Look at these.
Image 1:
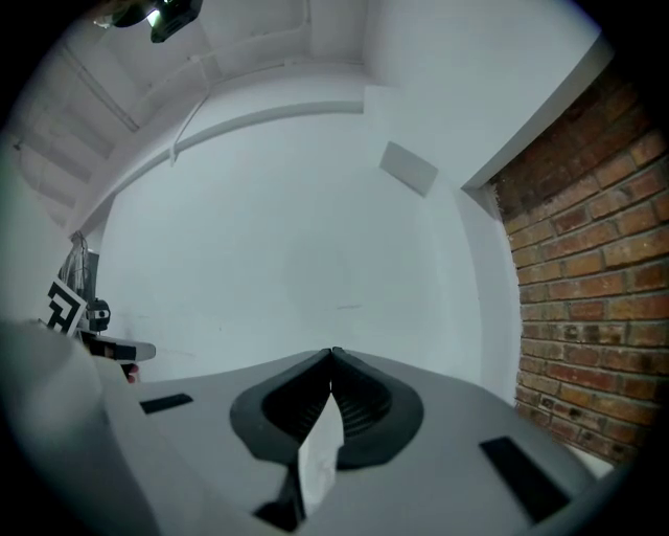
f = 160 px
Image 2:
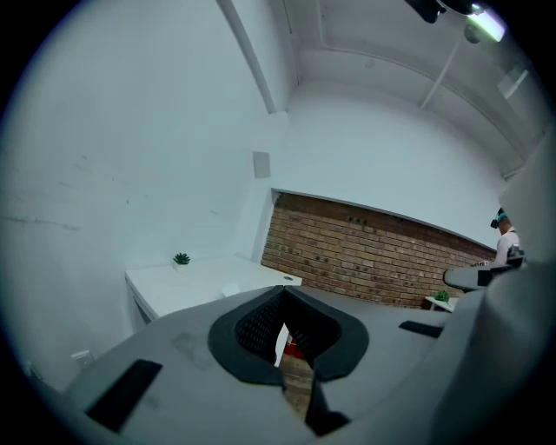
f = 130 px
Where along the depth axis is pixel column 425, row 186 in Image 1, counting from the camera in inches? Approx. 20.8 inches.
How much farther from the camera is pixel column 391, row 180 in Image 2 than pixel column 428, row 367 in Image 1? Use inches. 16.7 inches.
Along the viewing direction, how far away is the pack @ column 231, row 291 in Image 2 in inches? Approx. 15.4 inches.
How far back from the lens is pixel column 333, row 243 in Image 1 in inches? Approx. 21.0 inches.
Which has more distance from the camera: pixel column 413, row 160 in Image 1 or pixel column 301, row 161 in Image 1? Pixel column 301, row 161 in Image 1.
